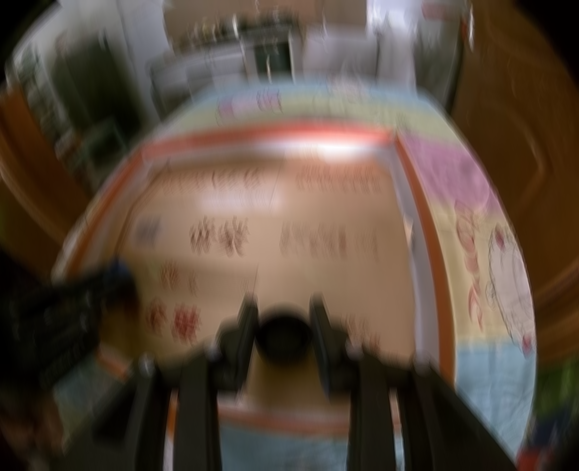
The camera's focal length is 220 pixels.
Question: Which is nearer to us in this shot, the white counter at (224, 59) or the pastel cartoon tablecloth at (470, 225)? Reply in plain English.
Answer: Weighing the white counter at (224, 59) against the pastel cartoon tablecloth at (470, 225) for camera distance, the nearer is the pastel cartoon tablecloth.

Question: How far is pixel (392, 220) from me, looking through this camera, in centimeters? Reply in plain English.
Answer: From where the picture was taken, pixel (392, 220) is about 15.5 cm away.

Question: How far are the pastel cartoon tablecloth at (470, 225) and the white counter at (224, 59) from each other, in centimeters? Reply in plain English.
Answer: The distance separating the pastel cartoon tablecloth at (470, 225) and the white counter at (224, 59) is roughly 169.3 cm.

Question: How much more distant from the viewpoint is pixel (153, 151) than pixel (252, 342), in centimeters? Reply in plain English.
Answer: Pixel (153, 151) is more remote from the camera than pixel (252, 342) by 13.3 cm.

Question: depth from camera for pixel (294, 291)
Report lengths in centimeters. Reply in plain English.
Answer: Seen from the camera, pixel (294, 291) lies at a depth of 13.7 cm.

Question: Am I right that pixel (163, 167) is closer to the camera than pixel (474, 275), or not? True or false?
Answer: False

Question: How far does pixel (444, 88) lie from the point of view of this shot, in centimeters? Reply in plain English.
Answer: The camera is separated from pixel (444, 88) by 71.6 cm.

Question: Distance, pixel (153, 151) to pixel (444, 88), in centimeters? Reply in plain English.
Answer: Measured in 3D, the distance from pixel (153, 151) to pixel (444, 88) is 133.2 cm.

